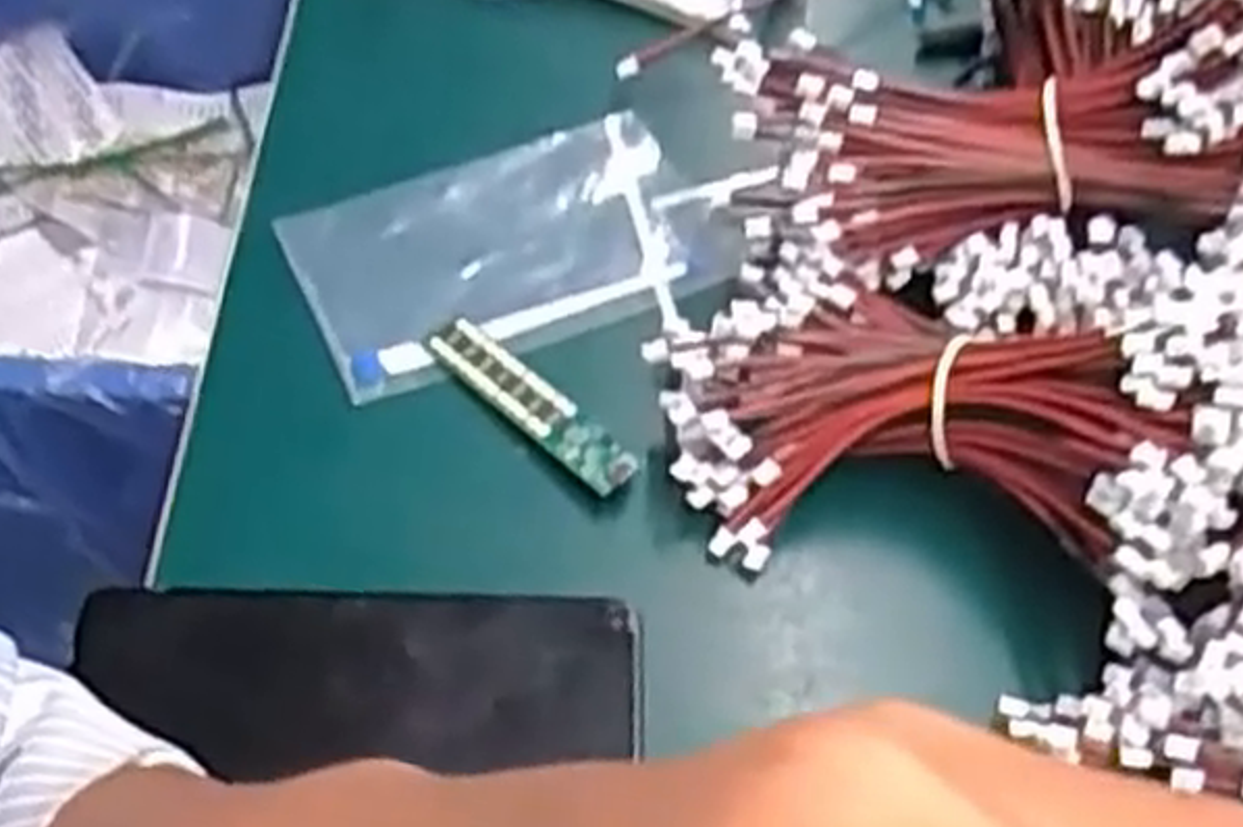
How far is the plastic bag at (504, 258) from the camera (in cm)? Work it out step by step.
Opposite edges: (314, 321), (733, 180)
Actual size ≈ 14.5 cm
Apparent size = sqrt((733 - 314)^2 + (321 - 180)^2) = 442 px
Focal length ≈ 1520 px
Depth = focal length * actual size / apparent size = 1520 * 14.5 / 442 = 49.9 cm
